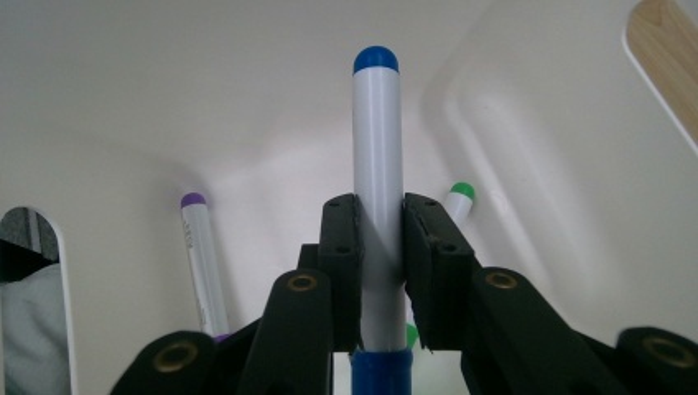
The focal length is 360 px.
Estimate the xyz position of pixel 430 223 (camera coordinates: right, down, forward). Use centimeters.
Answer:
(1.9, 0.6, 8.3)

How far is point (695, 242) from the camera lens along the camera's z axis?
147mm

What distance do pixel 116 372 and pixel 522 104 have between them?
0.25 meters

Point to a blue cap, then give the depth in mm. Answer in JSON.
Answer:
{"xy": [376, 60], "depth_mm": 96}

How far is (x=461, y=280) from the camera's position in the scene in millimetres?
71

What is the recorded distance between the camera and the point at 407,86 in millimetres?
220

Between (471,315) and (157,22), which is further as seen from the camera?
(157,22)

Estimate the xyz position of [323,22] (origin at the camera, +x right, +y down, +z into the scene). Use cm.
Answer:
(-1.1, -7.8, 15.8)

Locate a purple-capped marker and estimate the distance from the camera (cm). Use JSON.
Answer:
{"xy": [201, 264], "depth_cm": 20.9}

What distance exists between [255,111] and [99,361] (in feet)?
0.44

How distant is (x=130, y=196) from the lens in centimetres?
18.8

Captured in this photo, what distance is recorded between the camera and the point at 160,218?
0.21m

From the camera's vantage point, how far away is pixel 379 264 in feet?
0.30

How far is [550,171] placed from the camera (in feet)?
0.70

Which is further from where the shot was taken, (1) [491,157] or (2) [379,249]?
(1) [491,157]

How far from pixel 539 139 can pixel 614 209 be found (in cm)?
5.7

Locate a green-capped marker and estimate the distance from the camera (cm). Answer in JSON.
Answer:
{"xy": [456, 199], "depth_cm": 21.7}

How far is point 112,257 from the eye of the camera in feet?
0.54

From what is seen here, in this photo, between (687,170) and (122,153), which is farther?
(122,153)
